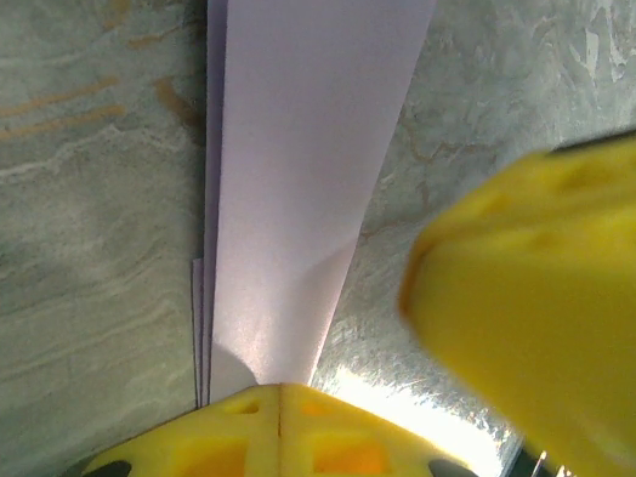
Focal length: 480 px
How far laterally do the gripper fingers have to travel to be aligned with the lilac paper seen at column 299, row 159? 4 millimetres right
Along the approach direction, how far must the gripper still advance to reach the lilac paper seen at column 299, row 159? Around 16 millimetres
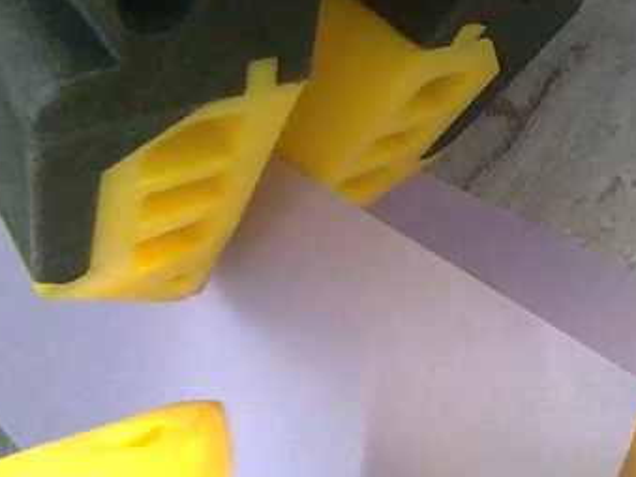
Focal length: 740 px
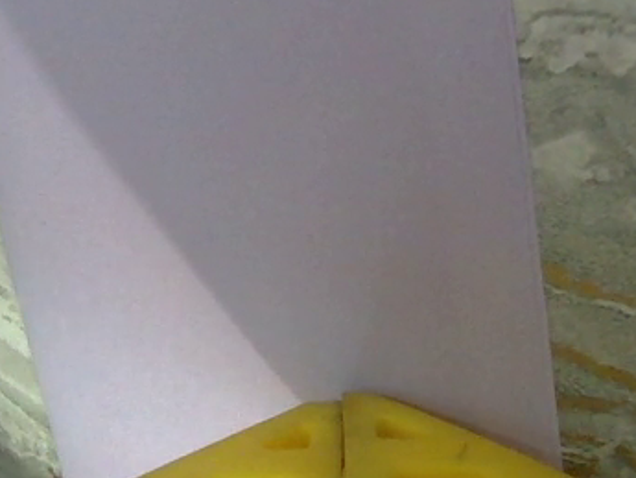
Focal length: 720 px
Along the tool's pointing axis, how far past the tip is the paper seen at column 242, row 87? Around 19 millimetres
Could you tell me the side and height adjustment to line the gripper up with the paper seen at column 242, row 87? 13 millimetres left, 41 millimetres up
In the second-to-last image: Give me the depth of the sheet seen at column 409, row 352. Around 90 millimetres
